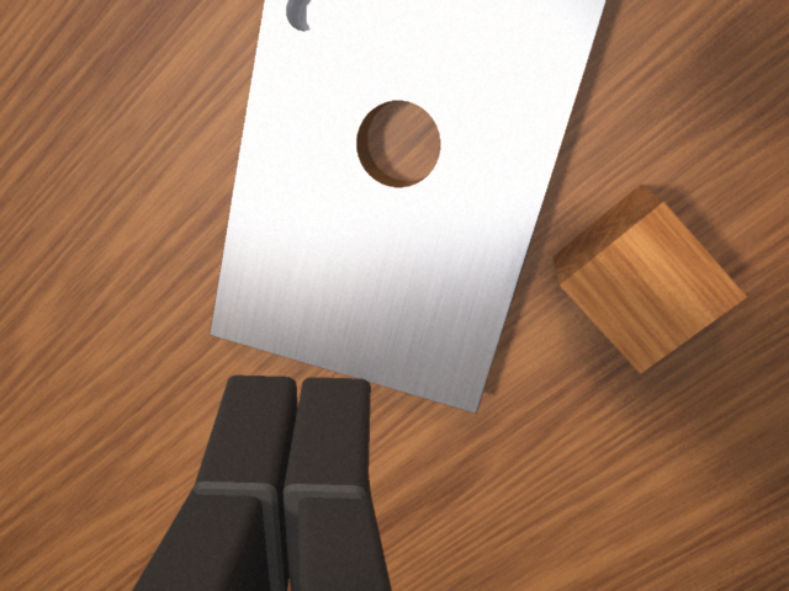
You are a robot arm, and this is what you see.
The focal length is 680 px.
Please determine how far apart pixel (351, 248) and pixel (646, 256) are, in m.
0.086 m

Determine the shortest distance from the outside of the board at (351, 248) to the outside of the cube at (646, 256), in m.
0.009 m

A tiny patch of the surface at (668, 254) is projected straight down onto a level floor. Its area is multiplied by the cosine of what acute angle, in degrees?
0 deg

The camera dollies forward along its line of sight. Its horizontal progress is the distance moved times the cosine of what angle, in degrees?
71 deg

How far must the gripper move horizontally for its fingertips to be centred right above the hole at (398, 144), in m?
0.031 m

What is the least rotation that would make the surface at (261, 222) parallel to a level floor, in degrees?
0 deg

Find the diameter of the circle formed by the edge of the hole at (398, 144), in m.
0.025 m

